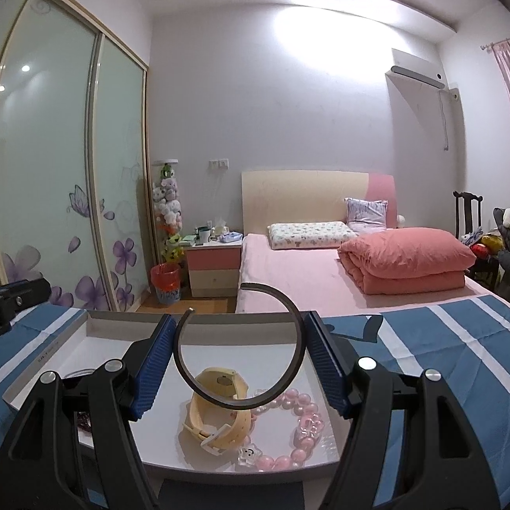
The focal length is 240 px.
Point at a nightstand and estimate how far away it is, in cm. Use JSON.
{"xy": [213, 263], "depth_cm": 188.5}
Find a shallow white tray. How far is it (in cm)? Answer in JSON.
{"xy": [257, 346], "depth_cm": 28.1}
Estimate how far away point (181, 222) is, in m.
2.156
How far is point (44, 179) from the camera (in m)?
0.869
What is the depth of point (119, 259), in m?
1.609
